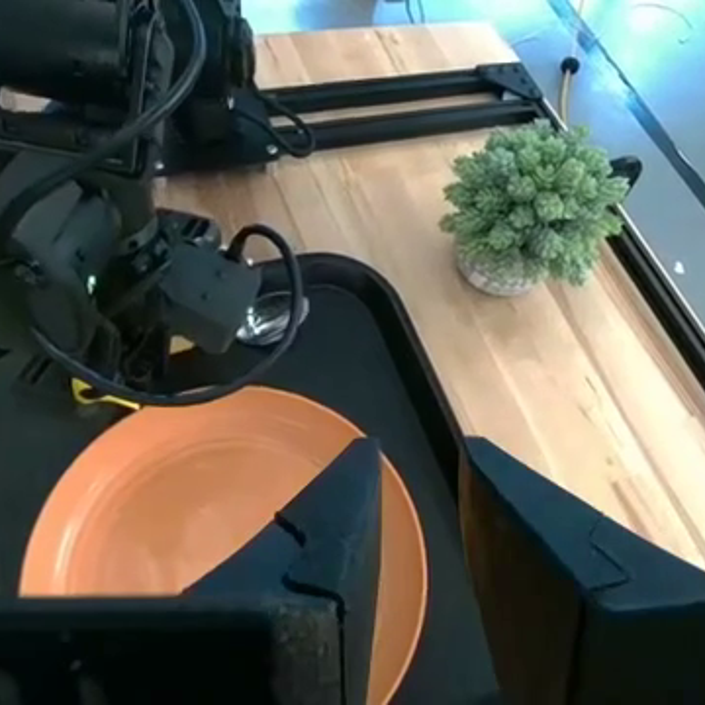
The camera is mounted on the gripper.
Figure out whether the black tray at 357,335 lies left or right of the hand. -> The answer is left.
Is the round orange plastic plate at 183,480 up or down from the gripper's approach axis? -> To aim directly at the round orange plastic plate at 183,480, the end effector must shift, in its own frame, down.
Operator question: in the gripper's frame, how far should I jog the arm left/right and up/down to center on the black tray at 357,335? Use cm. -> The in-plane displacement from the gripper axis to the black tray at 357,335 amounts to 2.0 centimeters left and 12.0 centimeters down.
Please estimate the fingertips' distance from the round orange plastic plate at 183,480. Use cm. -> Around 37.3 centimeters to the round orange plastic plate at 183,480.
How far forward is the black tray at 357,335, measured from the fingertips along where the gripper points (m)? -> 0.417 meters.
